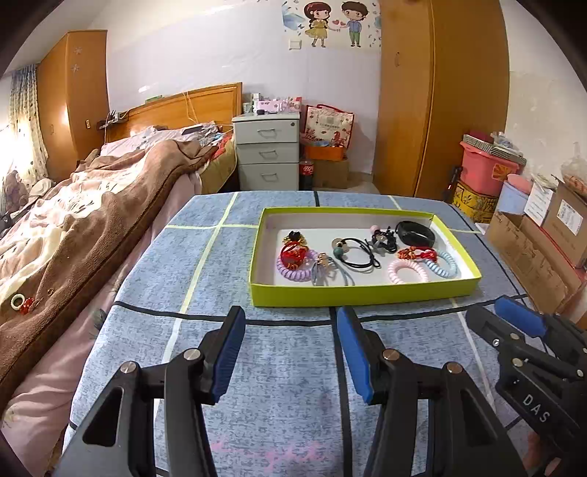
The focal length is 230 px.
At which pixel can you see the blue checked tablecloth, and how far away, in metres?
(286, 367), 0.173 metres

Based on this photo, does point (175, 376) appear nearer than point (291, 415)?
Yes

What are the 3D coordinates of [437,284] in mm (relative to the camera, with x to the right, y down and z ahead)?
(157, 34, 202)

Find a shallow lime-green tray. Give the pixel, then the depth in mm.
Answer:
(352,294), 208 mm

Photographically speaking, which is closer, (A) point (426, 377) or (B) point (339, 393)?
(A) point (426, 377)

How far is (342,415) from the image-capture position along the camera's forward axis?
5.40 inches

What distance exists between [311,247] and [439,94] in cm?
103.2

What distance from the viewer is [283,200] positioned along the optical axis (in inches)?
15.83

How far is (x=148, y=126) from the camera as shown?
144.1cm

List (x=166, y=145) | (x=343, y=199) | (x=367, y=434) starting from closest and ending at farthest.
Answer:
(x=367, y=434)
(x=343, y=199)
(x=166, y=145)

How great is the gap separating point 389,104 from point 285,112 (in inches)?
28.01

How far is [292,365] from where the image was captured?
0.175 metres

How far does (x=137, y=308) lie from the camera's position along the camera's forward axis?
210mm

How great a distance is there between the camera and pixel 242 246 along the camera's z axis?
0.302m

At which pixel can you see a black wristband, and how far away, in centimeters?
(416,233), 31.4 centimeters

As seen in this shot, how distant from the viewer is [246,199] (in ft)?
1.347

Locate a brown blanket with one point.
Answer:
[92, 228]

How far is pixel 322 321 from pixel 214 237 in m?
0.196

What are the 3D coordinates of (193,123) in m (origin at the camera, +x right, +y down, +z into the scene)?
(-0.752, -1.013, 1.441)

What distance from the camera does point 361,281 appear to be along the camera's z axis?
0.248 m

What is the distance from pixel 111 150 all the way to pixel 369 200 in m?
1.994
